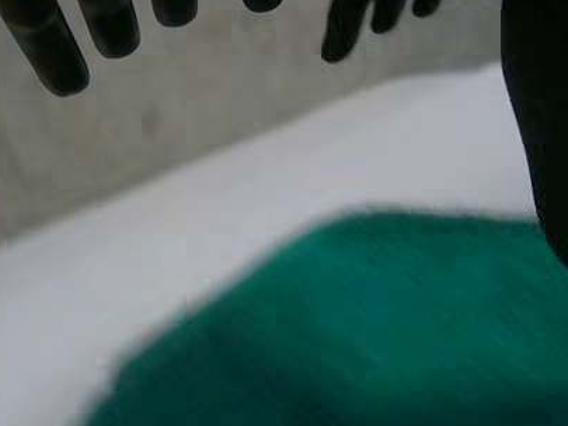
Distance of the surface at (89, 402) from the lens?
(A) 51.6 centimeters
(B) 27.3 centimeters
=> B
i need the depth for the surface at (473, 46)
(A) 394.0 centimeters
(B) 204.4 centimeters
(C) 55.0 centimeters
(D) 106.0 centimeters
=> D
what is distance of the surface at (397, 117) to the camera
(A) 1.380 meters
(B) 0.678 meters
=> B
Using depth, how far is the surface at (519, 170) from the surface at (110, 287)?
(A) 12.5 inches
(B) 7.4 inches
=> A
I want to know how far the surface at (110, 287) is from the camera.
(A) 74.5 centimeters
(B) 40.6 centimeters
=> B
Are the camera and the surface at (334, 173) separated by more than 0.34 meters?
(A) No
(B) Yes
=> B
